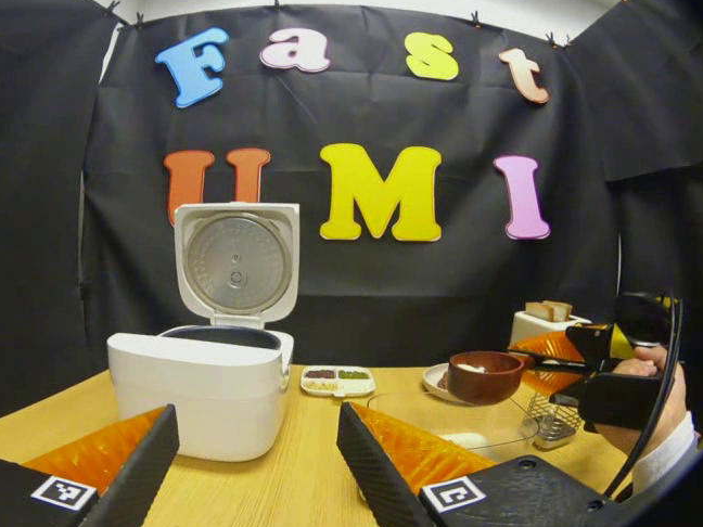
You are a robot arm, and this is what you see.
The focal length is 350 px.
Check which of point (4, 214) and point (288, 114) is farther from the camera.
point (288, 114)
Can you tell me which is farther away, point (25, 172) or point (392, 56)?
point (392, 56)
How far from point (392, 56) is point (4, 214) in mm? Roughly is fine.
1295 mm
Depth estimate for point (82, 46), please. Measure in mm. Roughly is fine.
685 mm
Point (248, 190) — depth in mm? Roughly is fine.
919 mm
Along the viewing direction, how far away is point (516, 287) in mm? Roughly is fine.
1002 mm
Tell me how far it is between point (25, 172) and point (516, 287). Measure in mm. Roughly is fine.
1498 mm
